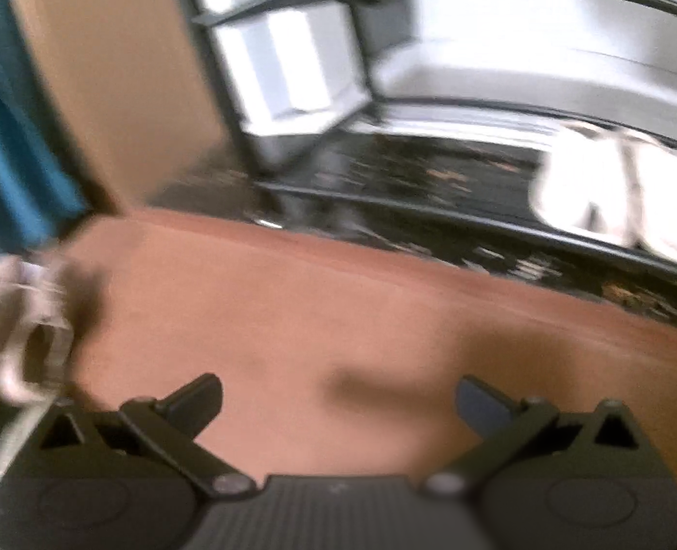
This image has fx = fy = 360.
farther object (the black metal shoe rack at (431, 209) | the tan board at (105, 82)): the tan board
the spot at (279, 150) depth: 63 centimeters
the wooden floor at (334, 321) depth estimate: 30 centimeters
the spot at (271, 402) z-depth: 26 centimeters
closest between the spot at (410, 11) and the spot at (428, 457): the spot at (428, 457)
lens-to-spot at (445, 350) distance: 25 centimeters
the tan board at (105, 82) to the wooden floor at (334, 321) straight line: 60 centimeters
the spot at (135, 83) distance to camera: 53 centimeters
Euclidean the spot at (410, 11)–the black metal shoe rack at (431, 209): 145 centimeters
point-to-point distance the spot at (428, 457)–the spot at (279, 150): 57 centimeters
